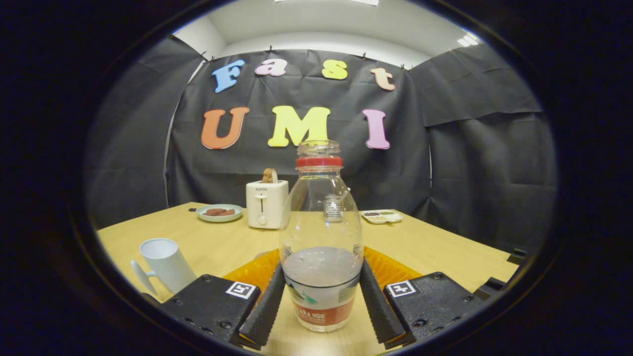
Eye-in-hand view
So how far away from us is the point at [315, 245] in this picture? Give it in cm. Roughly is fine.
9 cm

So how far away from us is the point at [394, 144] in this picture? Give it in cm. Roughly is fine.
92 cm

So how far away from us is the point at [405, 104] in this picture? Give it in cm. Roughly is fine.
94 cm

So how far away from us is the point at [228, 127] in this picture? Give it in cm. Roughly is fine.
79 cm

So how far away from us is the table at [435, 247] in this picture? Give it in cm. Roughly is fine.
33 cm

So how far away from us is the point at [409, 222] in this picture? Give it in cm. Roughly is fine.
57 cm

